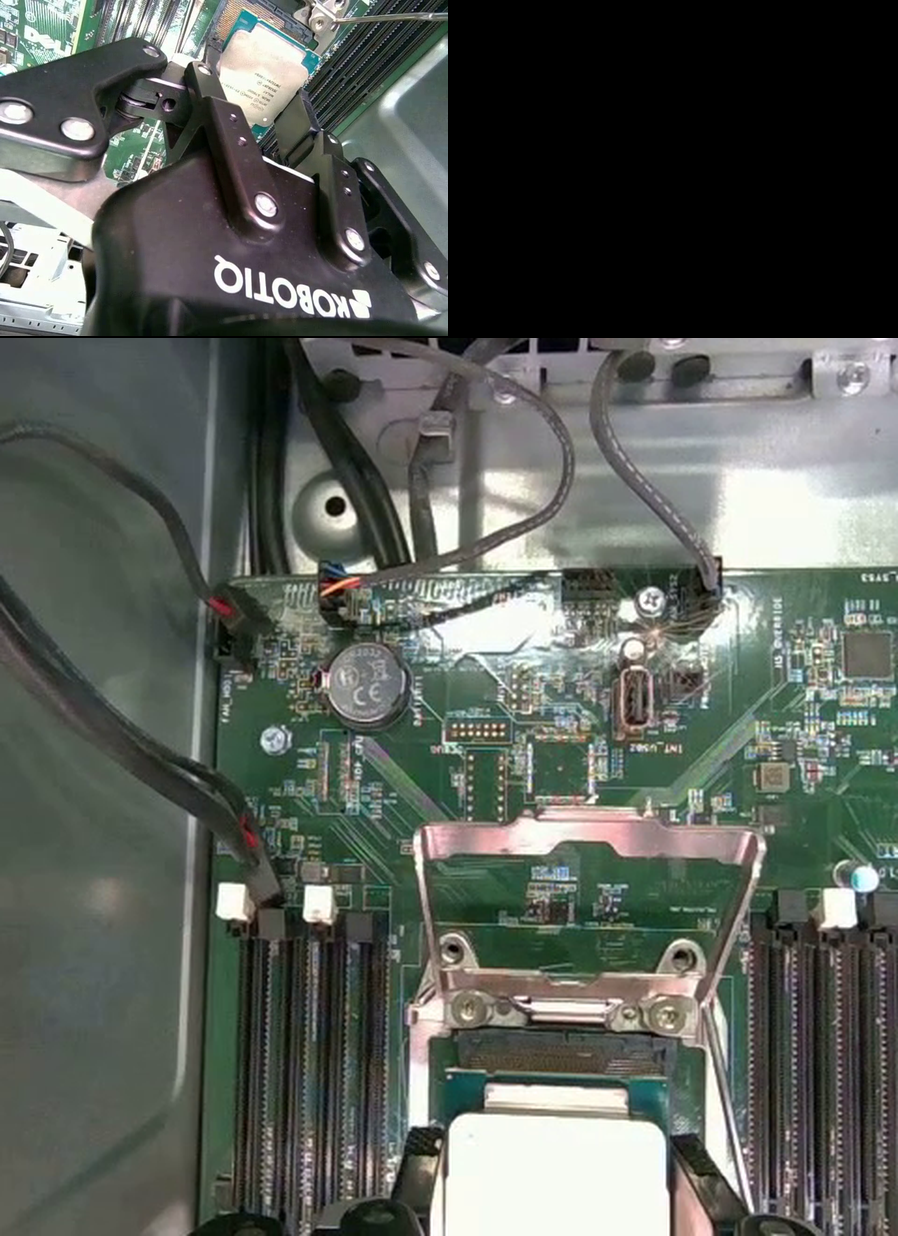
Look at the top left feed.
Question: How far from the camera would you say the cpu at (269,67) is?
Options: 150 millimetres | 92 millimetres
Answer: 150 millimetres

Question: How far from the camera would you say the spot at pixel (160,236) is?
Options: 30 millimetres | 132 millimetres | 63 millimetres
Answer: 63 millimetres

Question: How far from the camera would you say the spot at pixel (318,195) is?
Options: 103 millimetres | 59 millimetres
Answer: 103 millimetres

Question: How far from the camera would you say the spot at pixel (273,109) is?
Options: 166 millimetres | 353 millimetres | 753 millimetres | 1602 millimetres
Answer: 166 millimetres

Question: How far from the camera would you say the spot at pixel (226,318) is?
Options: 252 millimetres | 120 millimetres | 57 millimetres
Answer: 57 millimetres

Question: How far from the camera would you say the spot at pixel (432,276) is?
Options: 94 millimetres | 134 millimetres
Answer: 94 millimetres

